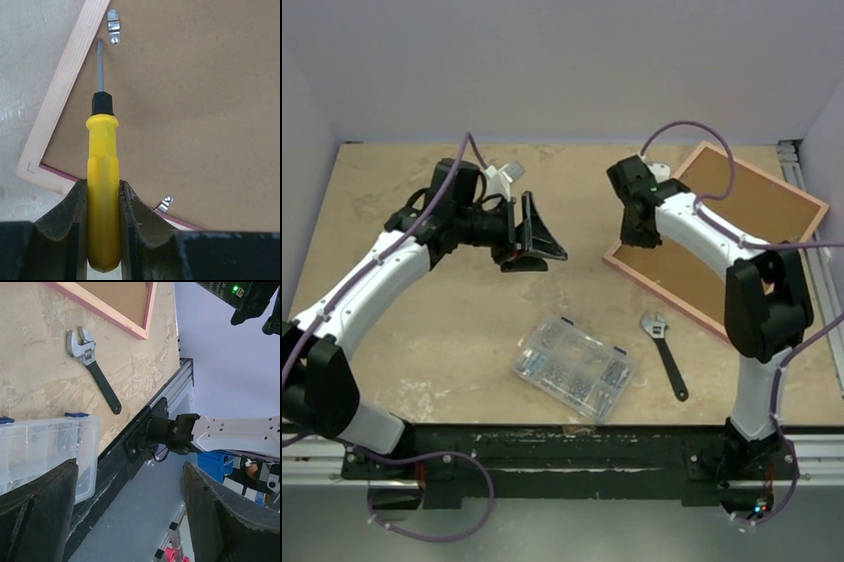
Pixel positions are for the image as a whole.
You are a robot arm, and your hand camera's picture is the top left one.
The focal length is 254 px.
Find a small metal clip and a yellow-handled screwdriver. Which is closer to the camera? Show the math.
Small metal clip: at (113, 26), depth: about 18.7 cm
Yellow-handled screwdriver: at (103, 146), depth: about 12.6 cm
Comparison: 12.6 < 18.7
Closer: yellow-handled screwdriver
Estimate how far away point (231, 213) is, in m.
0.231
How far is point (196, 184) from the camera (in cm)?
22.0
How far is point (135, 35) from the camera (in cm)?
18.9
